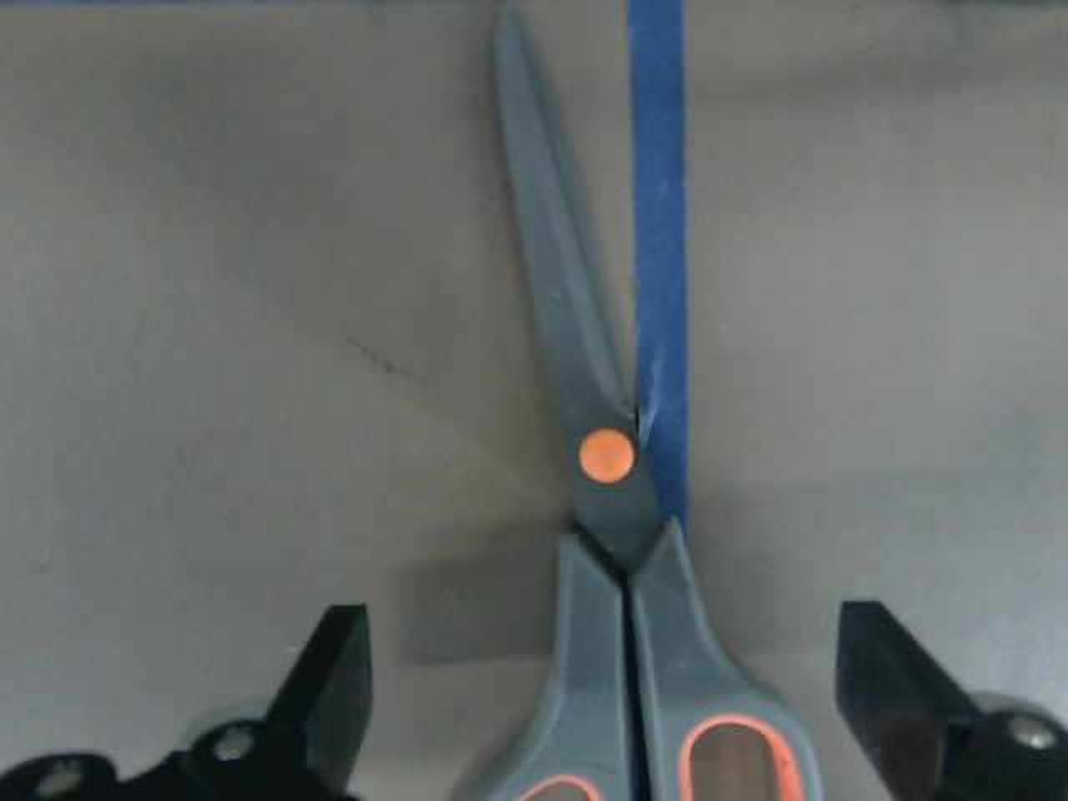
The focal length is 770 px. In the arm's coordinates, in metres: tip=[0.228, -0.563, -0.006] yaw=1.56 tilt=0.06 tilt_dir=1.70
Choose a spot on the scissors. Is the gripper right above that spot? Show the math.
Scissors: at (643, 680)
Going straight down, the gripper lands at: (598, 679)
Error right in the picture ≈ 0.007 m
Error up in the picture ≈ 0.006 m
Picture right, in the arm's axes = (cos(yaw), sin(yaw)) = (cos(1.56), sin(1.56)) = (0.011, 1.000)
Picture up, in the arm's axes = (-sin(yaw), cos(yaw)) = (-1.000, 0.011)
Move = error right × picture right + error up × picture up = 0.007 × (0.011, 1.000) + 0.006 × (-1.000, 0.011) = (-0.006, 0.007) m
New position = tip + move = (0.228, -0.563) + (-0.006, 0.007) = (0.222, -0.556) m
Length of the move = √((-0.006)² + 0.007²) = 0.009 m
Lined up (within 0.02 m)? 0.009 < 0.02, so yes
